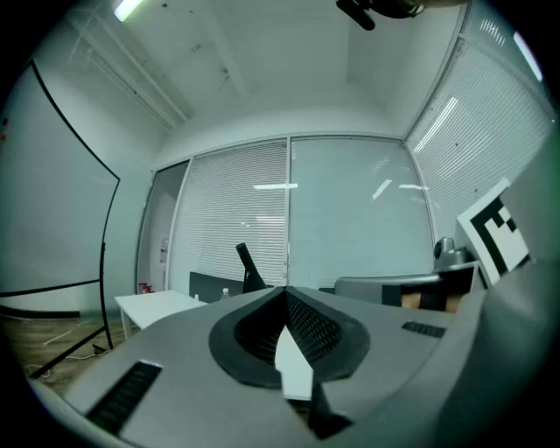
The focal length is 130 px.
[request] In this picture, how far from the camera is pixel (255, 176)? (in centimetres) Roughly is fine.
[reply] In this image, the depth of pixel (255, 176) is roughly 116 centimetres.
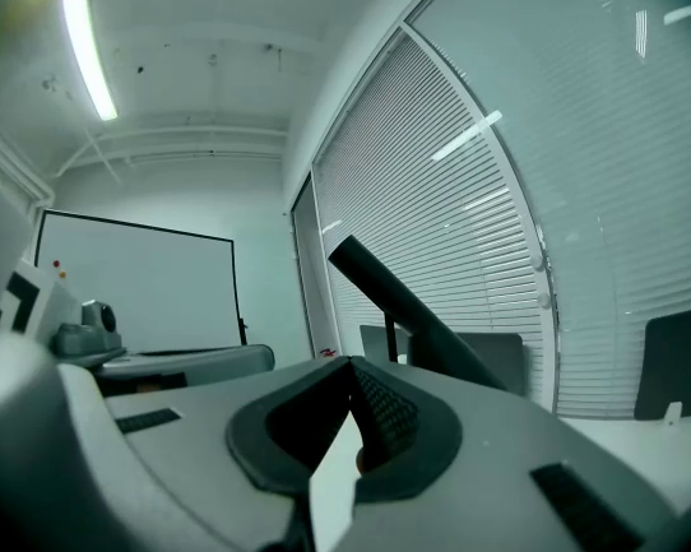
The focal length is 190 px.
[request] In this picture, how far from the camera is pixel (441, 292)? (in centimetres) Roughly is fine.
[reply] In this image, the depth of pixel (441, 292) is roughly 62 centimetres.
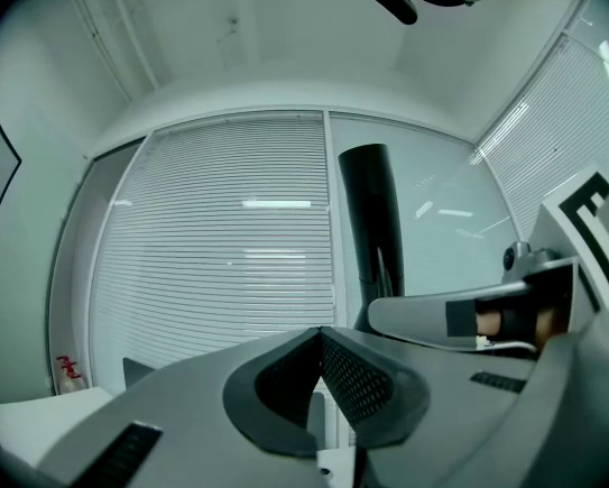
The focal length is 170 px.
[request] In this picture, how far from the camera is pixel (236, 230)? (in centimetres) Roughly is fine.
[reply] In this image, the depth of pixel (236, 230) is roughly 63 centimetres.
